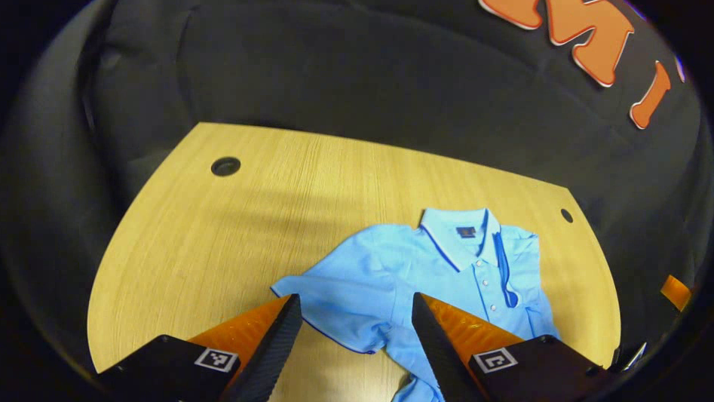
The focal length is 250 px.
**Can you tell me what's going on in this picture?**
A gripper with black and orange fingers is positioned over a wooden tabletop where a light blue collared shirt lies partly crumpled, with dark material behind it.

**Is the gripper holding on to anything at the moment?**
No, its fingers are open and nothing appears to be held between them.

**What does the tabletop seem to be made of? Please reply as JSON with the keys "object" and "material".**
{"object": "tabletop", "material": "wood or wood-look laminate"}

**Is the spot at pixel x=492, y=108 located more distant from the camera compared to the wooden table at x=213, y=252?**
Yep.

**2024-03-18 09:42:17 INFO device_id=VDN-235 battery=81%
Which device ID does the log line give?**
VDN-235

